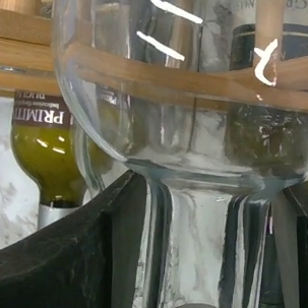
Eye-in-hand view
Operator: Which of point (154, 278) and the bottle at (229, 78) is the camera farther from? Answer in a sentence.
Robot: I think point (154, 278).
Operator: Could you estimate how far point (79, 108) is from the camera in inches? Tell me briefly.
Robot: Close to 4.6 inches.
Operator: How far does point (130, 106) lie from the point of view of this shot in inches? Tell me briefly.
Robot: Approximately 4.2 inches.
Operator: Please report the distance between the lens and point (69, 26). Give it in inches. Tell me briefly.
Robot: Close to 4.4 inches.
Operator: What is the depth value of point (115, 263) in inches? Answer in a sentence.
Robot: I'd estimate 4.3 inches.
